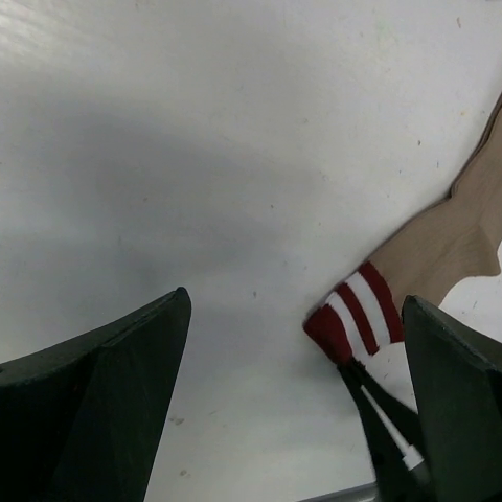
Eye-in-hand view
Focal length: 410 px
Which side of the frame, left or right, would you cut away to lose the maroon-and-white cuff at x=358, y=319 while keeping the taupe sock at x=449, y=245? left
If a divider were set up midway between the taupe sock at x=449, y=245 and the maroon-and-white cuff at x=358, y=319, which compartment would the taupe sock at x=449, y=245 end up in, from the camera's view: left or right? right
